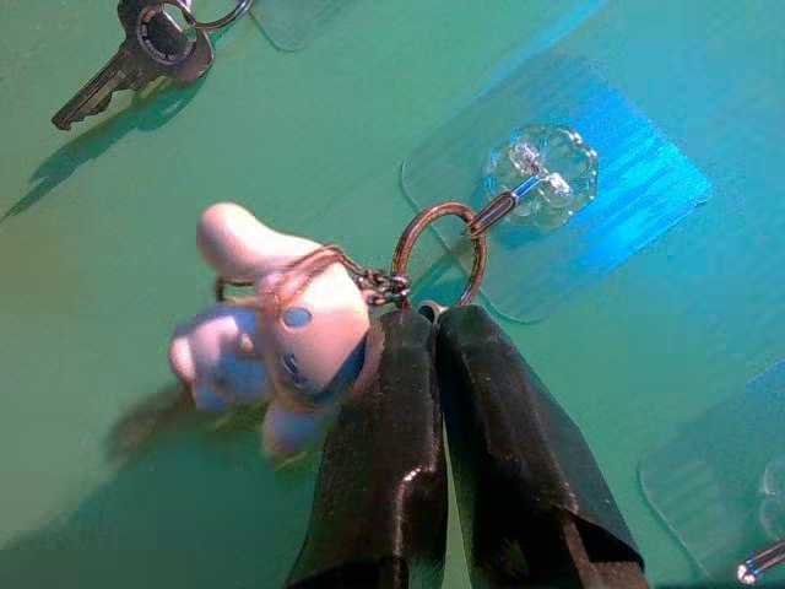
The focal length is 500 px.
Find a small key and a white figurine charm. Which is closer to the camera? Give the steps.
Small key: at (156, 49), depth: about 14.4 cm
White figurine charm: at (296, 352), depth: about 9.0 cm
Comparison: 9.0 < 14.4
Closer to the camera: white figurine charm
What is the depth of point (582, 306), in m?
0.111
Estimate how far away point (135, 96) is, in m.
0.155
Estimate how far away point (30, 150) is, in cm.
16.5
